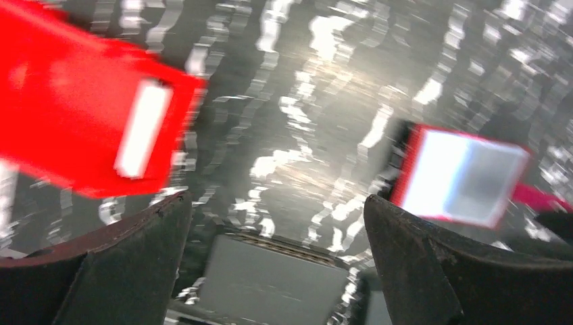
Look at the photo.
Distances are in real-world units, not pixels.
**Question:** I want to know how far the spot at (65, 53) is from the spot at (504, 65). A rough figure will do.
**Answer:** 44 centimetres.

**Question:** I want to know how far the spot at (232, 70) is from the spot at (423, 15). A rough figure will do.
**Answer:** 20 centimetres.

**Question:** I want to know how far the spot at (555, 94) is from the spot at (279, 42). A rough figure will do.
**Answer:** 30 centimetres.

**Question:** From the camera, how far is the spot at (504, 65)? A rough figure will do.
**Answer:** 30 centimetres.

